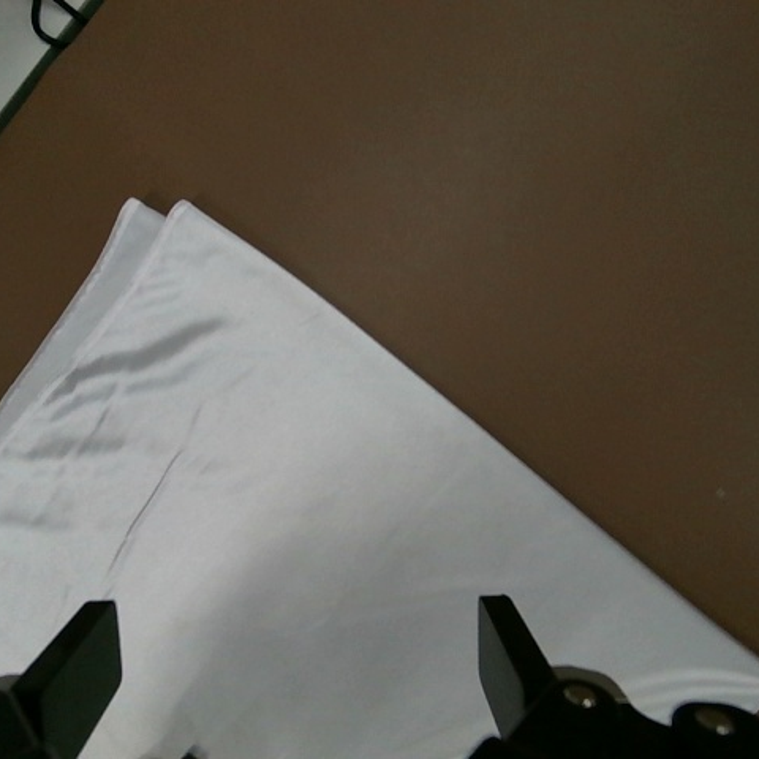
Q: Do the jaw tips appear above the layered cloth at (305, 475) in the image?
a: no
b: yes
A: a
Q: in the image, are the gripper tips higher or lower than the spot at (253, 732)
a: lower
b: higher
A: b
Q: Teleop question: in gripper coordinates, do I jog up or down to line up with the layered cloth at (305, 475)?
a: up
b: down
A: b
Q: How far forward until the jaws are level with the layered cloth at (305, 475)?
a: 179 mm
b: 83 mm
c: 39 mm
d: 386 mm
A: d
